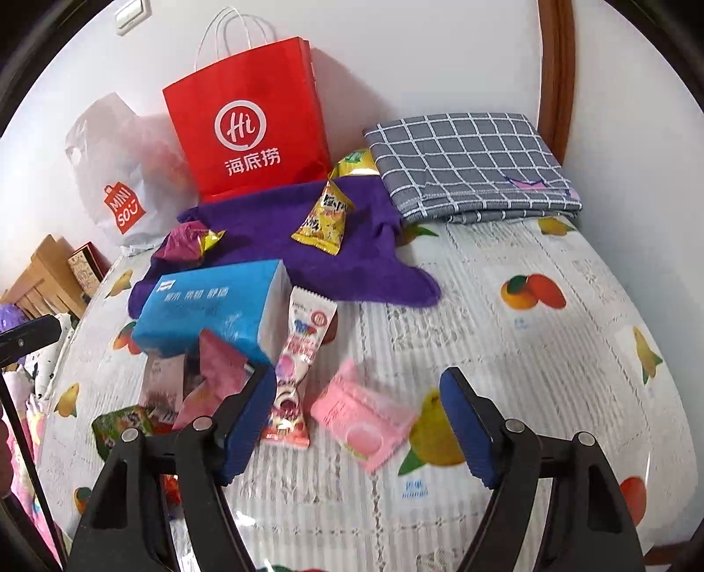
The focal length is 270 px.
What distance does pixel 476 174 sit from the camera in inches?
13.96

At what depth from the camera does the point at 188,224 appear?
0.311 m

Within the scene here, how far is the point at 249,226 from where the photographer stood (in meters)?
0.385

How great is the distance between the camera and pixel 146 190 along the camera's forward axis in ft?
1.076

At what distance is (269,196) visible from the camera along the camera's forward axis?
1.305 feet

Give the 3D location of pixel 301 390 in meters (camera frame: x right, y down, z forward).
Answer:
(-0.042, 0.067, 0.190)

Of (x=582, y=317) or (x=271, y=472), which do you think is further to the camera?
(x=582, y=317)

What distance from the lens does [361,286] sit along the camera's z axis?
252mm

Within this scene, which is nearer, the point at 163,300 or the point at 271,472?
the point at 271,472

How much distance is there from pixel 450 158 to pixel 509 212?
0.428ft

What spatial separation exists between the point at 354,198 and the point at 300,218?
8.5 centimetres

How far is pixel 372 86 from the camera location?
0.369m

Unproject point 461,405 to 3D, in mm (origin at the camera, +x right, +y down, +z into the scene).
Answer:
(38, 39, 88)

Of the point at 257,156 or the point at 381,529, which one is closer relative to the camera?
the point at 381,529

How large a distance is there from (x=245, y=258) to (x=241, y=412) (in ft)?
0.961

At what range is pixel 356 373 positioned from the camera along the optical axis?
0.645 feet

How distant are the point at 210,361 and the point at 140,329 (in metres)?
0.107

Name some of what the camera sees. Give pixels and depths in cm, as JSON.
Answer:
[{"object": "pink sachet", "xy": [363, 414], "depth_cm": 17.0}, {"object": "tall white-and-pink stick pack", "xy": [303, 352], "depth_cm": 19.9}]
